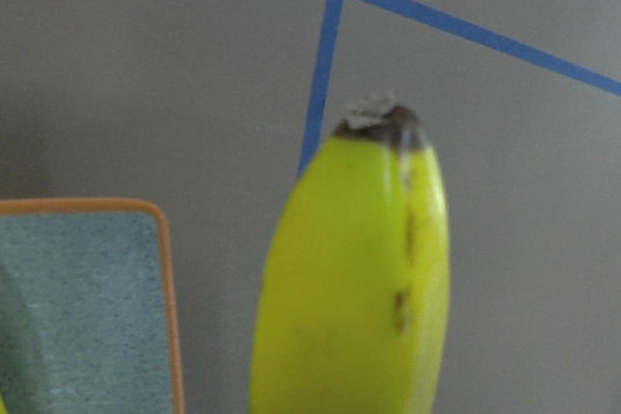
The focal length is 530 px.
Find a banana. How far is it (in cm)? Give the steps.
Location: (350, 325)
Edge pixels: (265, 266), (448, 287)
Size in pixels = sqrt((448 - 265)^2 + (287 - 266)^2) = 184 px
Actual size: about 3.6 cm
Distance from the camera = focal length * actual size / size in pixels = 530 * 3.6 / 184 = 10.4 cm
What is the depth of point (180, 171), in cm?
25.1
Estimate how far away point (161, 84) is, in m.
0.24
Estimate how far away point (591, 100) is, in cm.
40.0
